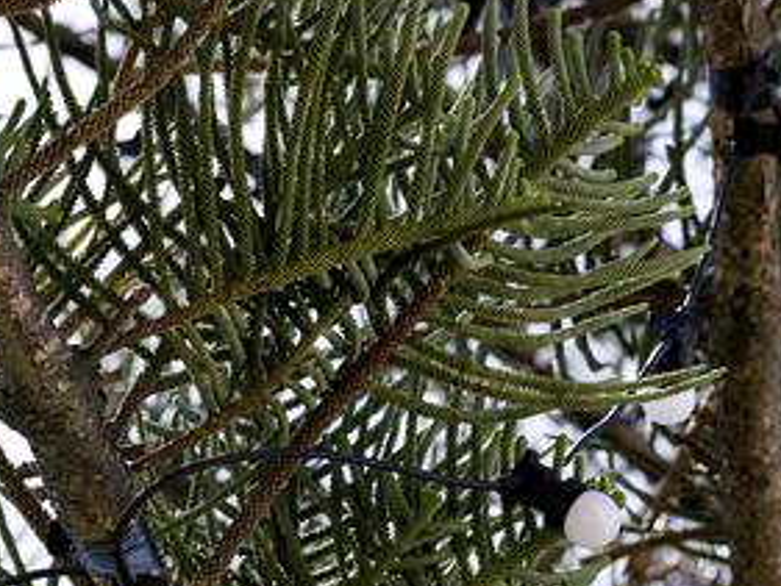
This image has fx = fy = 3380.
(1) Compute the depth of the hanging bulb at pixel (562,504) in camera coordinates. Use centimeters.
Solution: Around 255 centimeters
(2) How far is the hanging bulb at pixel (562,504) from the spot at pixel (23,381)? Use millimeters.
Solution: Around 420 millimeters
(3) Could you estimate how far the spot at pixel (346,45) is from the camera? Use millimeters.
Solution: Around 2472 millimeters
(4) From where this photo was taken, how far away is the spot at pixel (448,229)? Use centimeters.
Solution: Around 242 centimeters
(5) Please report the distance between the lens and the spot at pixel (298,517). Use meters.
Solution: Around 2.77 meters
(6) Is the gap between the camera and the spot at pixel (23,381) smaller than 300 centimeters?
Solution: Yes
